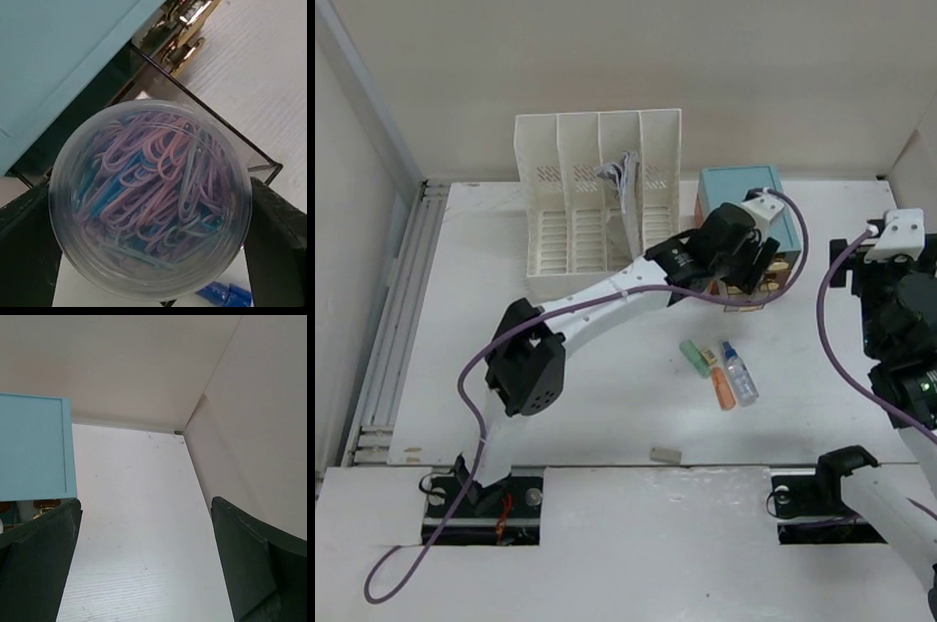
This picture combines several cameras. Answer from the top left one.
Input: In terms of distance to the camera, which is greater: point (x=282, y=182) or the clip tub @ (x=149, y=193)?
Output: Point (x=282, y=182).
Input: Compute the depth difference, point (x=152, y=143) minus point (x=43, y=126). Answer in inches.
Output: -2 in.
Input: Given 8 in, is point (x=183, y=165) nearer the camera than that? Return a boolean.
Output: True
